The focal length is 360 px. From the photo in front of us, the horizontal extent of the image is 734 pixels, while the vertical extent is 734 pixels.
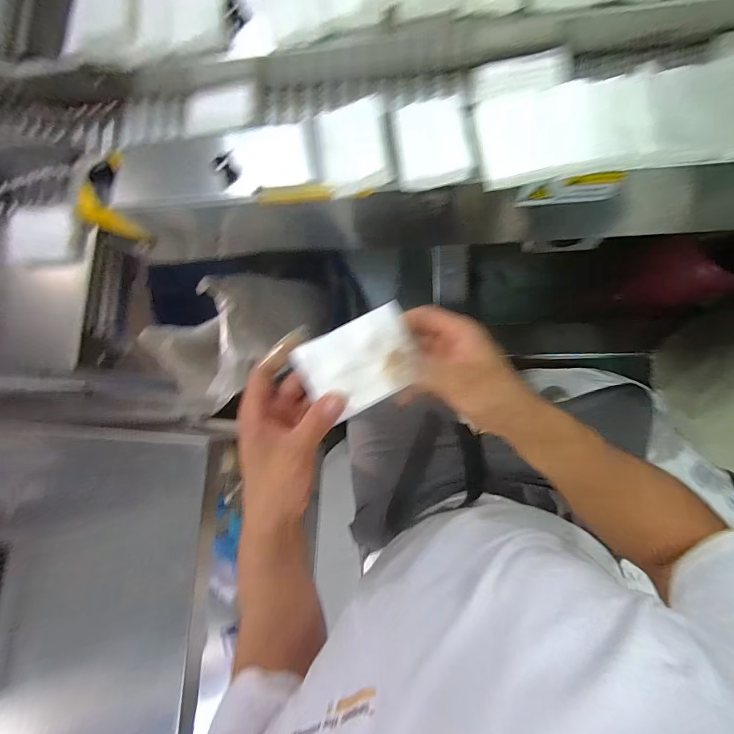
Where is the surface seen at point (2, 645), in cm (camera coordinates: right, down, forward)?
(-44.0, 33.5, 42.8)

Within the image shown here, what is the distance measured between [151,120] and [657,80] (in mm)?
662

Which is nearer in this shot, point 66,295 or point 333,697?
point 333,697

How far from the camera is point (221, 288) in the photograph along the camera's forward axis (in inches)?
30.00

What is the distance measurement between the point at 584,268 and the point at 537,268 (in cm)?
15.5

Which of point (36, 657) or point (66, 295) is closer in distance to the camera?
point (36, 657)

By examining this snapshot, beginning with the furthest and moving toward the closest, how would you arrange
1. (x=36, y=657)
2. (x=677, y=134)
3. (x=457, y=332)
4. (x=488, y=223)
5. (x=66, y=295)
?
(x=488, y=223) → (x=66, y=295) → (x=36, y=657) → (x=677, y=134) → (x=457, y=332)

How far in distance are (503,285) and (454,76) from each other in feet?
3.336

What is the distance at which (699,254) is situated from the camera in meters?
0.965

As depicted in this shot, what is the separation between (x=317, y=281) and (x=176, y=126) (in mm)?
442

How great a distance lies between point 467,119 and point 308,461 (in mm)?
403

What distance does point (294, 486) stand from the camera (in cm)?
29.9

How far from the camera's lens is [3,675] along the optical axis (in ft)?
1.402

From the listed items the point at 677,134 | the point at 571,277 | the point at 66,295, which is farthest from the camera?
the point at 571,277

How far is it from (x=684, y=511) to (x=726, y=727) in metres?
0.205

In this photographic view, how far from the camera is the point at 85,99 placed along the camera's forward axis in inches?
21.76

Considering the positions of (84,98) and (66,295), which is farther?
(66,295)

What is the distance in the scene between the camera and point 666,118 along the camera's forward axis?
361 millimetres

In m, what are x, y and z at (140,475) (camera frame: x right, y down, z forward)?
(-0.394, 0.189, 0.617)

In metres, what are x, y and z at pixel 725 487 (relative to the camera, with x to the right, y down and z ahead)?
(1.100, 0.369, 1.089)

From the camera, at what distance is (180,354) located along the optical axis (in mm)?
944

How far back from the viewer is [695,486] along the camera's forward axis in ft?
3.689

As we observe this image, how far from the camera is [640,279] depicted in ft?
3.682
